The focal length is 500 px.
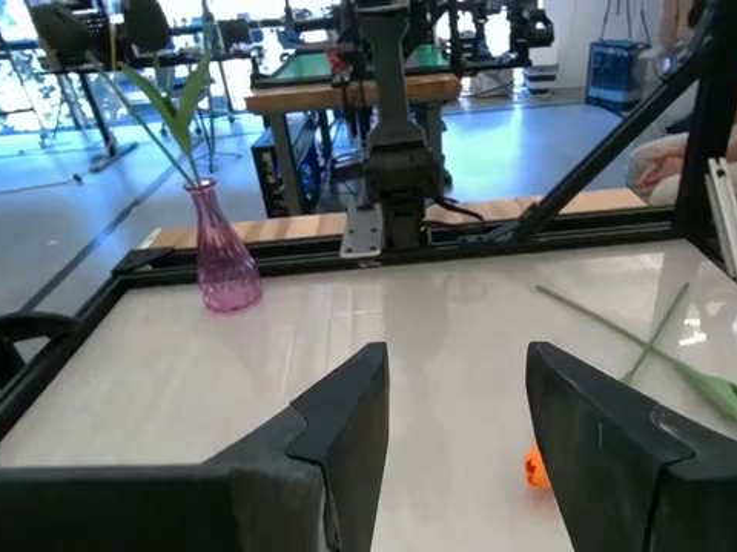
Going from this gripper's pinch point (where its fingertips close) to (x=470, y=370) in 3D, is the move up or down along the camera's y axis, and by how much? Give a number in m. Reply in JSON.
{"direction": "down", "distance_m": 0.067}

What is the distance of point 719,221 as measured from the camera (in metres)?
0.543

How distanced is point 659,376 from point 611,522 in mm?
411

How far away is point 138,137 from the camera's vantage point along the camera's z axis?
490.8cm

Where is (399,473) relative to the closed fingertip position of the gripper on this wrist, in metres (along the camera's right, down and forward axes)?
(0.004, 0.126, 0.258)

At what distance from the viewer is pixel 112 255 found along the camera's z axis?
281.2cm

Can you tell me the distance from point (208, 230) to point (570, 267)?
0.419m

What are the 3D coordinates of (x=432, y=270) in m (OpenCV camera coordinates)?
(0.080, -0.006, 0.611)

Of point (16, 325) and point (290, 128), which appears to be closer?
point (16, 325)

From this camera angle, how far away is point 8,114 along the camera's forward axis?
14.598 ft

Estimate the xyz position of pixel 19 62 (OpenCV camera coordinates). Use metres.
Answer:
(-2.737, -1.687, 4.156)

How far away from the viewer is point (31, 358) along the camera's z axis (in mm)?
561

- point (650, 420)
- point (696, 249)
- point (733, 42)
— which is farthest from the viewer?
point (696, 249)

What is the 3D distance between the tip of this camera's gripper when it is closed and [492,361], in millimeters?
368

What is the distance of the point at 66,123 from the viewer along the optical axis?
4517mm

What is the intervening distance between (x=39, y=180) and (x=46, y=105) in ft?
2.452

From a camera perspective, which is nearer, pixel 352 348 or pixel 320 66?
pixel 352 348

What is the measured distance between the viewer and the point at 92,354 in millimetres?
543

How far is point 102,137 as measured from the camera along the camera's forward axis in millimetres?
4771

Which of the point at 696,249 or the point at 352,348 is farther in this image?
the point at 696,249

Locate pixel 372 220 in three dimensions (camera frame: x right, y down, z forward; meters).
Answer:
(0.007, -0.080, 0.715)

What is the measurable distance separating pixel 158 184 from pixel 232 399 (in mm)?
3679

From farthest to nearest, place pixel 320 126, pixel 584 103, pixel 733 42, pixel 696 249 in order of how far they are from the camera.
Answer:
pixel 584 103 > pixel 320 126 > pixel 696 249 > pixel 733 42

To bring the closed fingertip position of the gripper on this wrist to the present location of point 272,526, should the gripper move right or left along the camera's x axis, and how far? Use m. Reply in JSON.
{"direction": "left", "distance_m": 0.028}

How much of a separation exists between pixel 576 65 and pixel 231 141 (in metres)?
3.358

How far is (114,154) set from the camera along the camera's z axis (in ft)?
14.595
